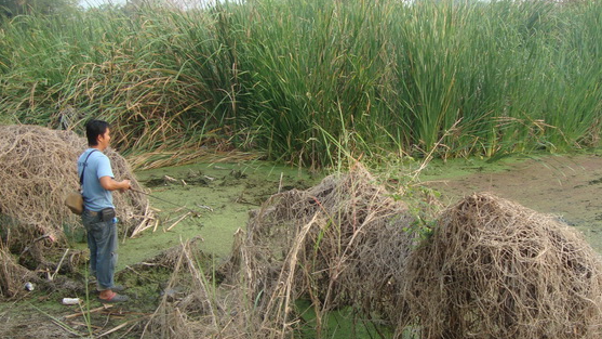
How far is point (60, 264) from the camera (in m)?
4.01
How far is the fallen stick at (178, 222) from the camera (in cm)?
498.6
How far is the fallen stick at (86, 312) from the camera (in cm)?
348.0
